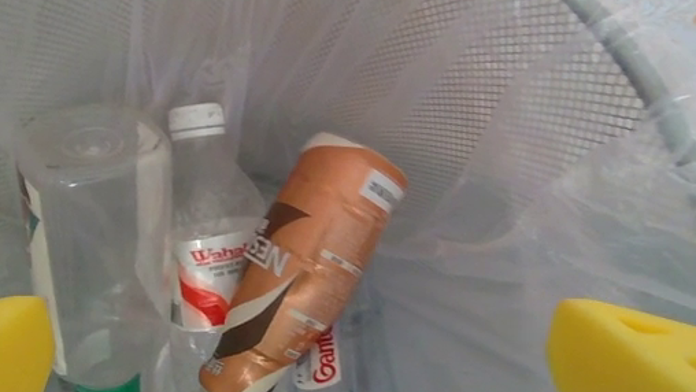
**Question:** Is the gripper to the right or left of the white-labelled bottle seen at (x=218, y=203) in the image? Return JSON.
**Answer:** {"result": "right"}

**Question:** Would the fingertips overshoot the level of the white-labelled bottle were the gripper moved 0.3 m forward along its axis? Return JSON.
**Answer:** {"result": true}

